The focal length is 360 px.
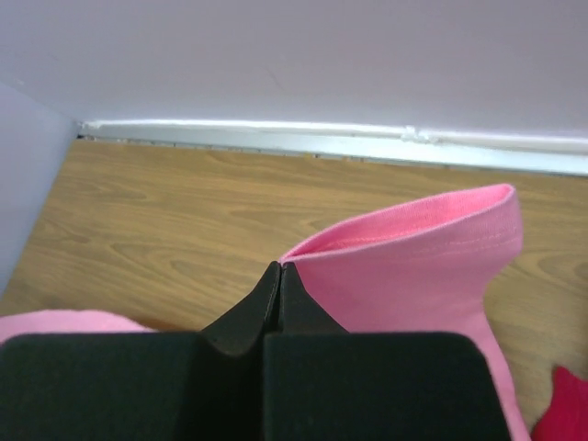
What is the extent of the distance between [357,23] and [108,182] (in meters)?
0.436

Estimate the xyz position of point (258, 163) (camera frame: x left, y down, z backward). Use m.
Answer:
(0.041, -0.063, -0.388)

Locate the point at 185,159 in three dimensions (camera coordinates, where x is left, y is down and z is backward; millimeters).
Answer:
(140, -79, -451)

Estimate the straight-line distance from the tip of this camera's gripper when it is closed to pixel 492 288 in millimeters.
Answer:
173

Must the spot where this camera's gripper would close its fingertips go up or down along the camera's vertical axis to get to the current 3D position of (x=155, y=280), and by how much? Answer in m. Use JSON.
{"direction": "down", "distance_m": 0.046}

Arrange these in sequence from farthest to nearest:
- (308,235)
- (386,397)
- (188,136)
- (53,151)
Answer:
(53,151) → (188,136) → (308,235) → (386,397)

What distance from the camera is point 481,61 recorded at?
8.68 inches

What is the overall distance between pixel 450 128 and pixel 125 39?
29.9cm

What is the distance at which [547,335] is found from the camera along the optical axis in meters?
0.223

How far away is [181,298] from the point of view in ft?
1.249

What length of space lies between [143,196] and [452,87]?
383 millimetres

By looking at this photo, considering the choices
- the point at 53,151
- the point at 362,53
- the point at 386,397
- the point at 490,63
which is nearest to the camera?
the point at 386,397

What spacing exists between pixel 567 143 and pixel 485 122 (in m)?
0.056

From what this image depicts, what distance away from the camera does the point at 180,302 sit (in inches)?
14.93

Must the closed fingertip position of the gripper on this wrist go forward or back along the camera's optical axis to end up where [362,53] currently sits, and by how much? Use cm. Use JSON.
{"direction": "forward", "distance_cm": 9.9}

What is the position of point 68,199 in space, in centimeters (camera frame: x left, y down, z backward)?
(36.0, -3.6, -56.4)

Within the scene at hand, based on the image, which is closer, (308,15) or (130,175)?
(308,15)

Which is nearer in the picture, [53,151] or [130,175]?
[130,175]

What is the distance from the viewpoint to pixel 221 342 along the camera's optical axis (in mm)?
71

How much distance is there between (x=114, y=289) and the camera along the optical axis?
439 millimetres

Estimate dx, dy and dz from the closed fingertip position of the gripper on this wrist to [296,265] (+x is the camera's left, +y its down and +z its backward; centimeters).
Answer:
(-0.6, -0.2, -0.4)

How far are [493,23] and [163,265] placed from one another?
37.2 cm

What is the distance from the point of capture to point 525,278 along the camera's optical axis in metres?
0.238

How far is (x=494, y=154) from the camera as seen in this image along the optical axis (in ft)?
0.907

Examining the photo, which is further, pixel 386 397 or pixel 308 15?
pixel 308 15

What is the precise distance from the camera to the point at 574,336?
216mm

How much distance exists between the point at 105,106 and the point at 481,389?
615 mm
